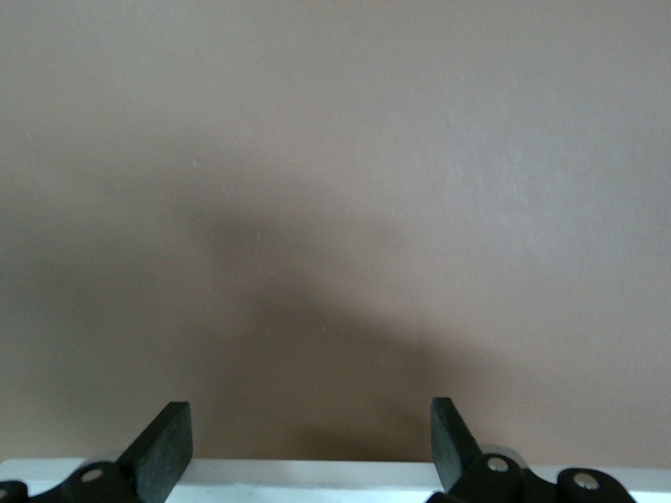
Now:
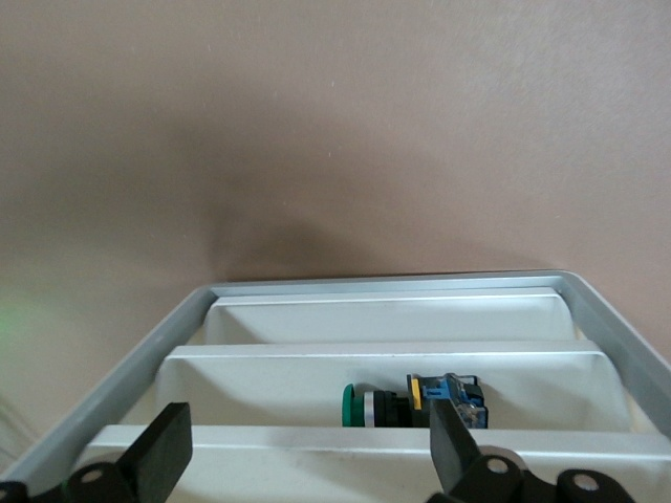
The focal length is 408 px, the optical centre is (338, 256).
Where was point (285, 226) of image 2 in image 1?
[265, 448]
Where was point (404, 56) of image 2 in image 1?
[389, 314]
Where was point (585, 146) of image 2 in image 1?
[549, 401]
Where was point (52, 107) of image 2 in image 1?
[43, 320]
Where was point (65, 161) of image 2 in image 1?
[45, 369]
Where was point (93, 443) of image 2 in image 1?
out of view
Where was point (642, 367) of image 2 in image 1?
out of view
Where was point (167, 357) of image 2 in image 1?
out of view
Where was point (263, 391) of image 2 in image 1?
out of view
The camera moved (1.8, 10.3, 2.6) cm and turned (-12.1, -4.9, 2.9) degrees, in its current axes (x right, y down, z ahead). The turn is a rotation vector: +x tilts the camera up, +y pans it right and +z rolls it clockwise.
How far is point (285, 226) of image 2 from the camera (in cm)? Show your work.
Match in image 1: (265, 448)
Lens distortion: small
Without the rotation = (265, 448) rotated by (12.1, 4.9, -2.9) degrees = (311, 352)
Shift in y = 352 - 226 = 126 px
Pixels from centre = 352 - 256 = 96 px
Depth = (focal length * move down - pixels from centre * move ahead) / shift = (408 * 10.3 - 96 * 2.6) / 126 = (4202.4 - 249.6) / 126 = 3952.8 / 126 = 31.4 cm
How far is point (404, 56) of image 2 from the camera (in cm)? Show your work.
Match in image 1: (389, 314)
Lens distortion: small
Without the rotation = (389, 314) rotated by (12.1, 4.9, -2.9) degrees = (425, 224)
Shift in y = 224 - 56 = 168 px
Pixels from centre = 224 - 256 = -32 px
Depth = (focal length * move down - pixels from centre * move ahead) / shift = (408 * 10.3 - (-32) * 2.6) / 168 = (4202.4 - (-83.2)) / 168 = 4285.6 / 168 = 25.5 cm
